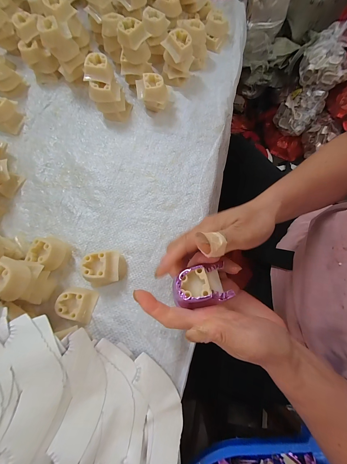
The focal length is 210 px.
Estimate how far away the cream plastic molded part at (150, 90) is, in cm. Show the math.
Edges: (154, 72), (154, 111)
True size ≈ 6.1 cm
Apparent size = 111 - 72 = 39 px
Depth = focal length × true size / apparent size = 210 × 6.1 / 39 = 32.8 cm
